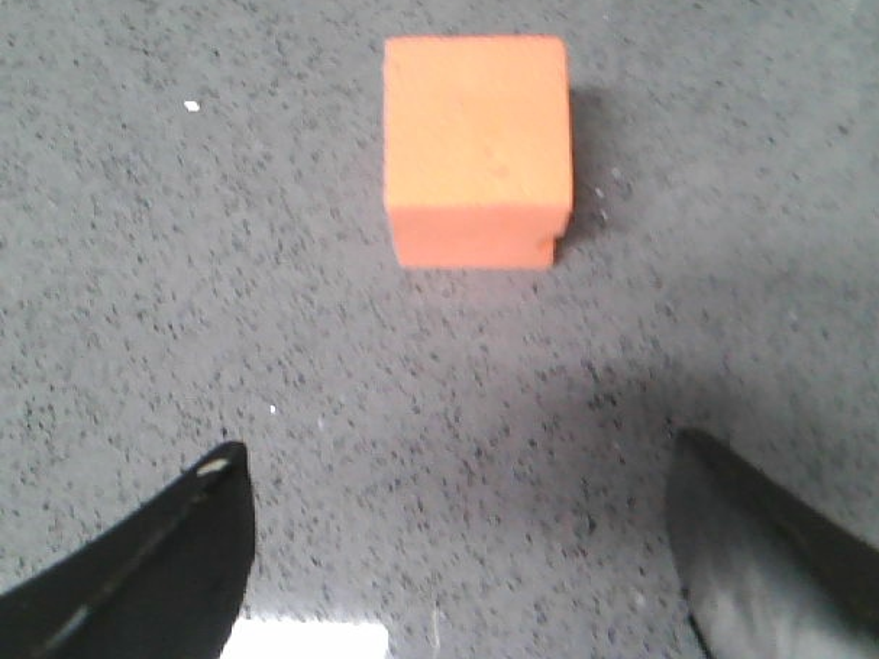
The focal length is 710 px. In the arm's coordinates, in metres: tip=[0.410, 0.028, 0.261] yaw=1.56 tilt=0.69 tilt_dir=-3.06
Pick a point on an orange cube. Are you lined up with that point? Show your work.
Orange cube: at (478, 173)
Going straight down, the gripper lands at: (501, 511)
Offset right in the picture: about -0.001 m
Offset up in the picture: about 0.097 m
Picture right, in the arm's axes = (cos(yaw), sin(yaw)) = (cos(1.56), sin(1.56)) = (0.011, 1.000)
Picture up, in the arm's axes = (-sin(yaw), cos(yaw)) = (-1.000, 0.011)
Move = offset right * picture right + offset up * picture up = -0.001 * (0.011, 1.000) + 0.097 * (-1.000, 0.011) = (-0.097, 0.000) m
New position = tip + move = (0.410, 0.028) + (-0.097, 0.000) = (0.313, 0.028) m
Length of the move = sqrt((-0.097)^2 + 0.000^2) = 0.097 m
Lined up (within 0.02 m)? 0.097 >= 0.02, so no
